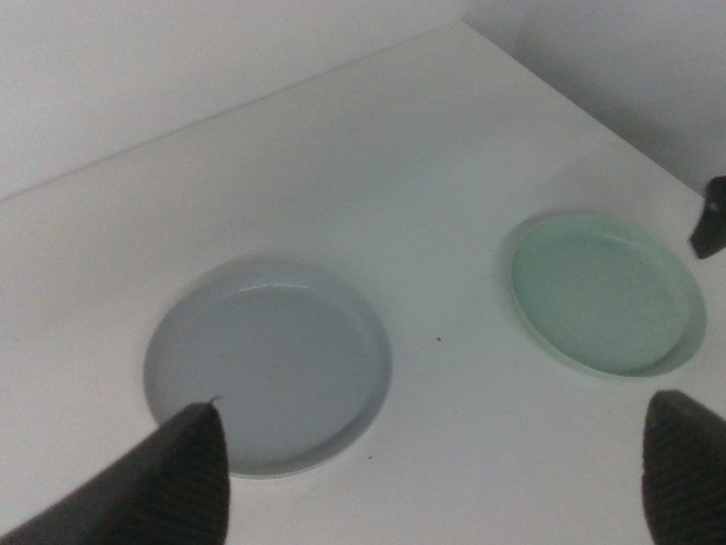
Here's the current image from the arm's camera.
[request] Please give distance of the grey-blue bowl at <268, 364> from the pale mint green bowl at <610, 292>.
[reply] 12.7 inches.
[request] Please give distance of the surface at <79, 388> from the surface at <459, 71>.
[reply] 21.6 inches.
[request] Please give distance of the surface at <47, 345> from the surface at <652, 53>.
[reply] 30.3 inches.
